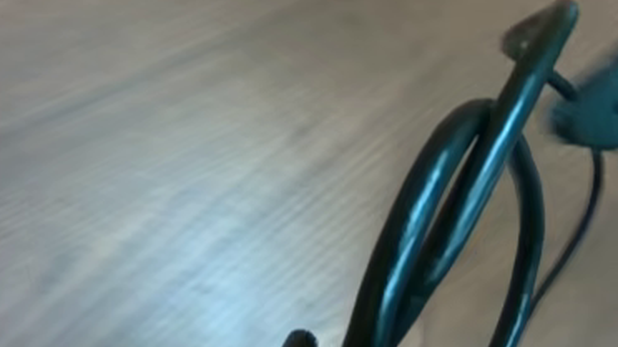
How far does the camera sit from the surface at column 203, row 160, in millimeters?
371 mm
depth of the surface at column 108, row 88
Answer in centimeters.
37.4 cm
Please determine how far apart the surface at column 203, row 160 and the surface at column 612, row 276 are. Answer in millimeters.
328 mm
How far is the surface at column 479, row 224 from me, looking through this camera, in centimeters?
40.2 cm
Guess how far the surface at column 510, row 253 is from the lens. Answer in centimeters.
40.0 cm
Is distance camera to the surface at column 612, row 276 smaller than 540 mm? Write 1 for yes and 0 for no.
1
